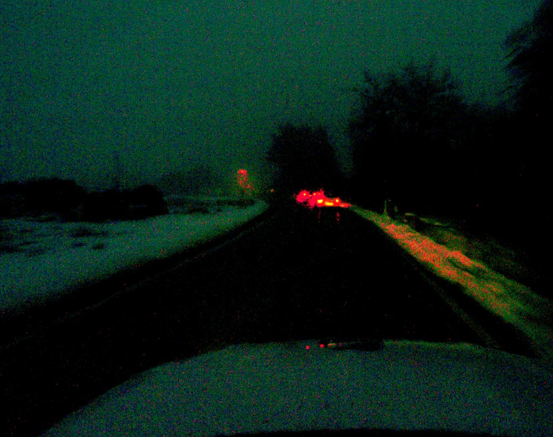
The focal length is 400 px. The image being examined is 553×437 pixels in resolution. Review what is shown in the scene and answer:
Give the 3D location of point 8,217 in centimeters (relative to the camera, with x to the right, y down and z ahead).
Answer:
(-1181, -15, 2082)

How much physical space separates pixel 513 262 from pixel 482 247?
4.10 feet

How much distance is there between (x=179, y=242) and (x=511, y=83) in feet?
30.6

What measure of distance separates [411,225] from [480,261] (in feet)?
21.9

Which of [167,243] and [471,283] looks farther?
[167,243]

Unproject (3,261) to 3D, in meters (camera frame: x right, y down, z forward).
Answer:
(-5.67, 0.85, 9.91)

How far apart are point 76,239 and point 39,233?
7.56ft

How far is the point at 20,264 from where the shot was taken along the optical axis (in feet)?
30.3

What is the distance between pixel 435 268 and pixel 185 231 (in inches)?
418

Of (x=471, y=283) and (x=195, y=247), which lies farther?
(x=195, y=247)

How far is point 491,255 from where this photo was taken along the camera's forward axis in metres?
6.38

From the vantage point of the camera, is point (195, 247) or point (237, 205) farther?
point (237, 205)

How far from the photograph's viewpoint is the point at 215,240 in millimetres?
13332

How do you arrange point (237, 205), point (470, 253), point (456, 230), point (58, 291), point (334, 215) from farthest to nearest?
point (237, 205)
point (334, 215)
point (456, 230)
point (470, 253)
point (58, 291)

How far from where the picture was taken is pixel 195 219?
19.7 metres

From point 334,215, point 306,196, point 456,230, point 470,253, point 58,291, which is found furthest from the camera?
point 306,196

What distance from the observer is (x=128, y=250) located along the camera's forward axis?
1051 cm

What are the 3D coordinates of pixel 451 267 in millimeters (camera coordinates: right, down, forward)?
(3144, 867, 6753)

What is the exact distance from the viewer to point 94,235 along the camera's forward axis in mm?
13758

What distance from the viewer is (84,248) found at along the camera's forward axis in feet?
36.3

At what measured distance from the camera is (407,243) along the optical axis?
10009 mm

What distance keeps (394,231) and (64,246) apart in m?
9.42

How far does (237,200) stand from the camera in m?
34.1
